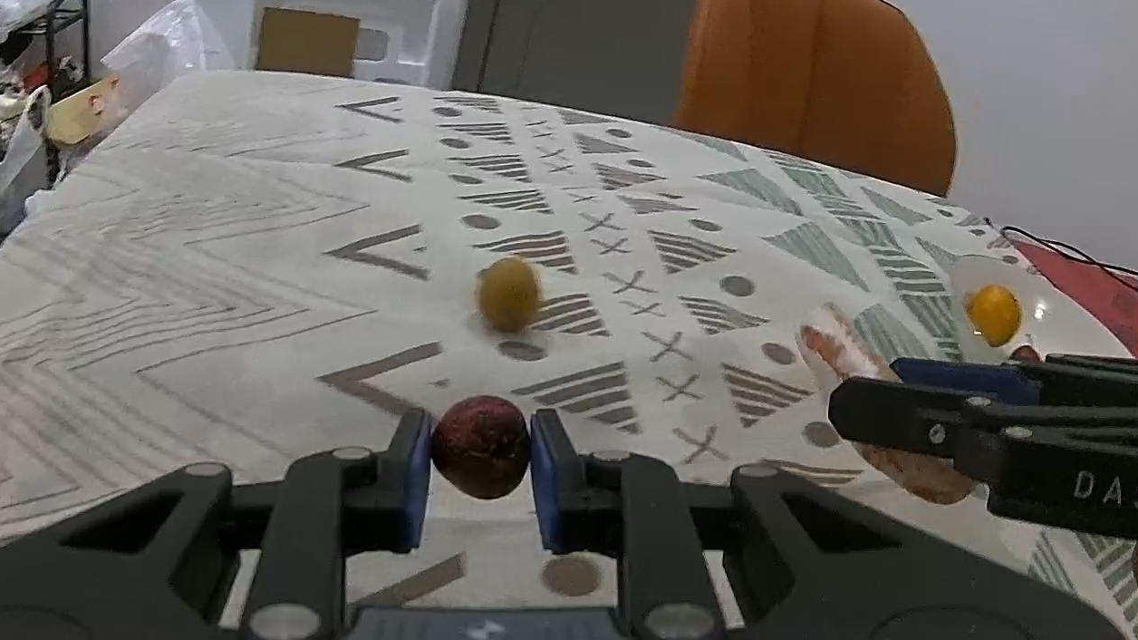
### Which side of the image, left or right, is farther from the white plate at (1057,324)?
left

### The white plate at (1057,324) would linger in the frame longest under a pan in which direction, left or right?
right

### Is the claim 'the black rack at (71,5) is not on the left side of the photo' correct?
no

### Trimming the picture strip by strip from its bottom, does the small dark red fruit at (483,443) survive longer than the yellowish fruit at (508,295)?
no

